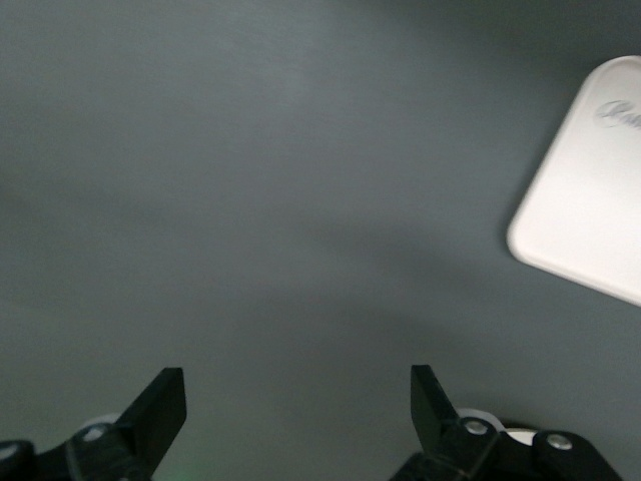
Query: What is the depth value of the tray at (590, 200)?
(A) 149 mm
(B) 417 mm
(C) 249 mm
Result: (B)
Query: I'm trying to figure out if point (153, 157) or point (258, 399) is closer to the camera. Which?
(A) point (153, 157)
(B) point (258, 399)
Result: (A)
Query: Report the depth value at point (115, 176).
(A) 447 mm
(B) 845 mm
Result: (A)
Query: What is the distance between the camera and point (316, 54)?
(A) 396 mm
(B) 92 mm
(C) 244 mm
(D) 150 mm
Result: (A)
